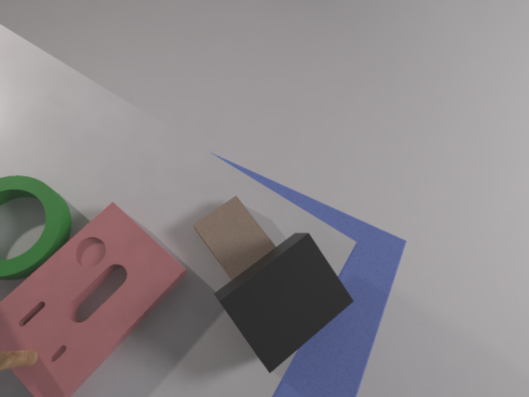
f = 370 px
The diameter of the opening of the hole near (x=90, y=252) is 31 mm.
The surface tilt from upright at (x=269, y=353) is 72°.
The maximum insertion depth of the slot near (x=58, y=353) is 3 mm.
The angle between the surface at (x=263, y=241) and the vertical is 90°.
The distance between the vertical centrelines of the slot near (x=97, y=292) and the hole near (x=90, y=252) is 43 mm.
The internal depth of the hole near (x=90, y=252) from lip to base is 4 mm.
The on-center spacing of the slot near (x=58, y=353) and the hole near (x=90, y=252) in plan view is 97 mm.
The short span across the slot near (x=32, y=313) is 7 mm.
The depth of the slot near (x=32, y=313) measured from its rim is 9 mm.
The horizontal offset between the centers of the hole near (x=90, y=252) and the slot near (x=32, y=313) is 75 mm.
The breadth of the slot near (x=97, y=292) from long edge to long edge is 24 mm.
